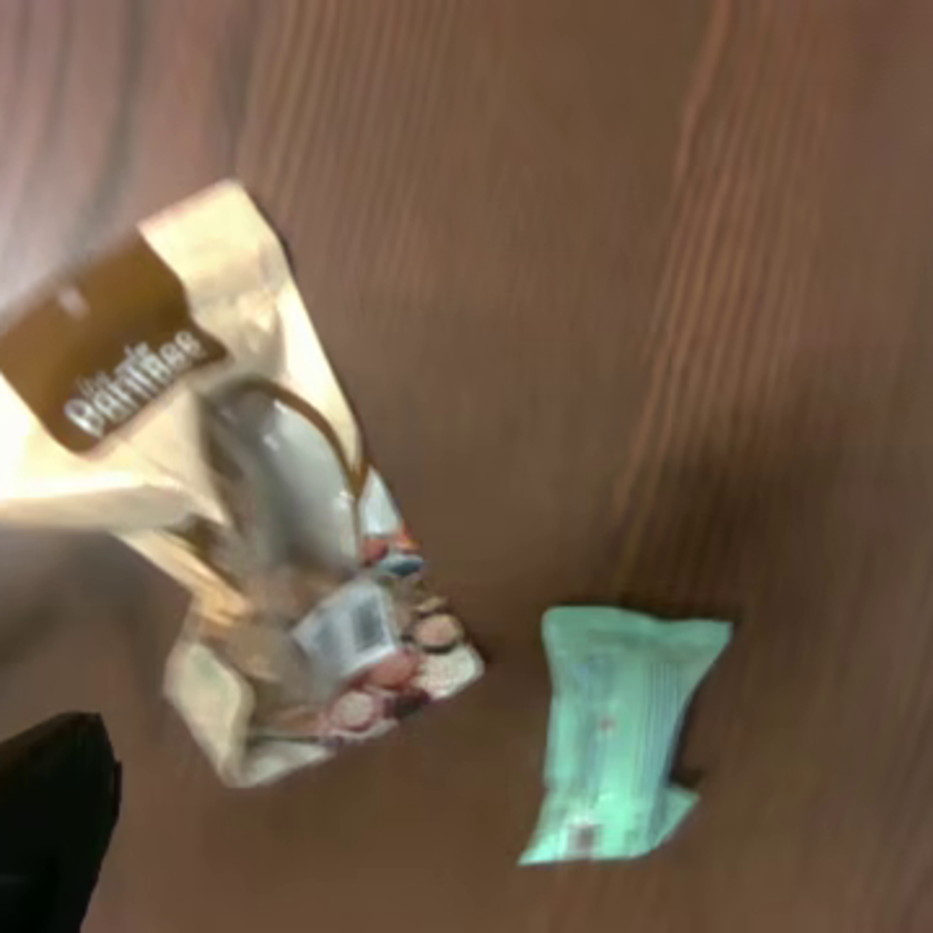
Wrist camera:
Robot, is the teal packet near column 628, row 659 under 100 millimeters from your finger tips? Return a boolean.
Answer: false
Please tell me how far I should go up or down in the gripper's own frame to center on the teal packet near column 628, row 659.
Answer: down by 166 millimeters
